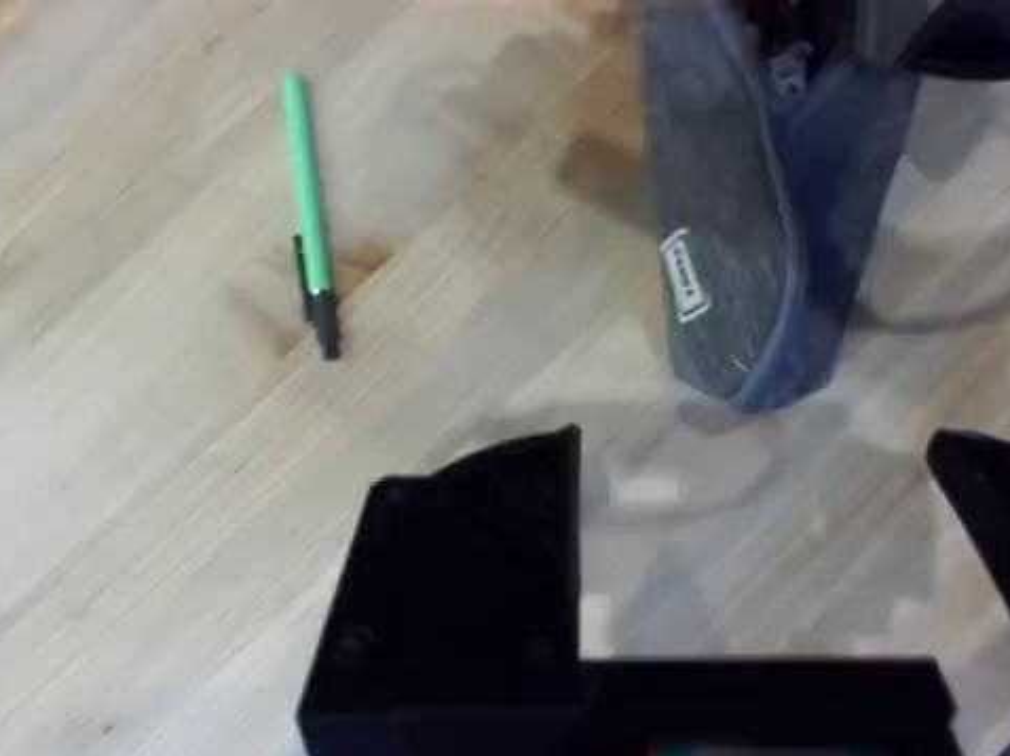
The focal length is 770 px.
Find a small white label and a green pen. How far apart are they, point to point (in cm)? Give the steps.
Small white label: at (689, 296), depth ≈ 33.0 cm
Green pen: at (309, 243), depth ≈ 37.0 cm
Offset across the image ≈ 18.0 cm
Depth offset = 37.0 − 33.0 = 4.0 cm
Distance = √(offset across the image² + depth offset²) = √(18.0² + 4.0²) = 18.4 cm
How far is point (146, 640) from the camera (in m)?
0.362
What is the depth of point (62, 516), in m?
0.370
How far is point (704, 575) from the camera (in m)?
0.356
